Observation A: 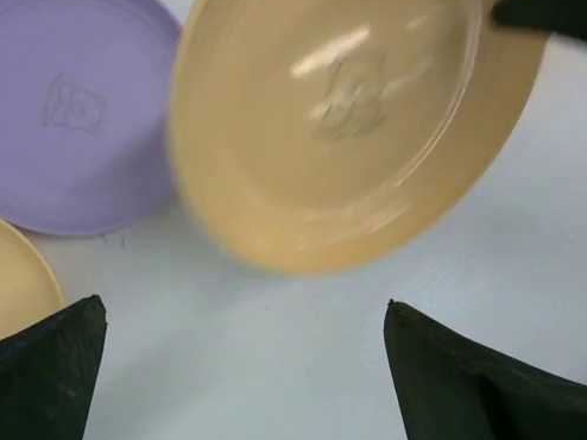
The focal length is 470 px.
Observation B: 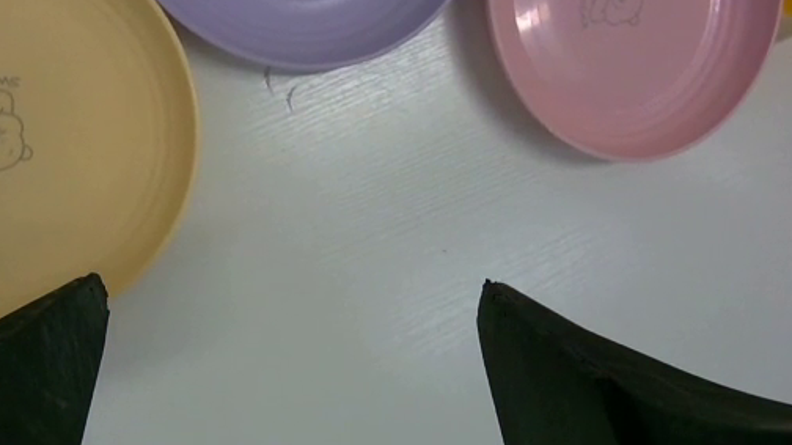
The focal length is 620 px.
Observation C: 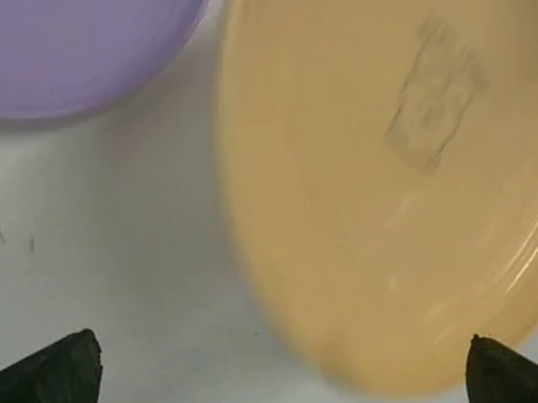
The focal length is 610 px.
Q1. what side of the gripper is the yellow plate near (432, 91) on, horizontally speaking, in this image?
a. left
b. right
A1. b.

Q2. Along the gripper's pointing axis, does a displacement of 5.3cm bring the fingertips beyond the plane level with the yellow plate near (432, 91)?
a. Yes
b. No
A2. b.

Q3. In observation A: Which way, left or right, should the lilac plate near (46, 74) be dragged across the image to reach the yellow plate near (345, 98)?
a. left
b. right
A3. b.

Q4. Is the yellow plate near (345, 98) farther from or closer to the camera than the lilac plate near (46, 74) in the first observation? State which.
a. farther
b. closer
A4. b.

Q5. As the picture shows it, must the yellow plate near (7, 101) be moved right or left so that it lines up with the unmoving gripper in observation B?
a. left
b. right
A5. b.

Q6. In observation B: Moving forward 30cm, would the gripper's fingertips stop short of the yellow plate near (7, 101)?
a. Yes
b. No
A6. b.

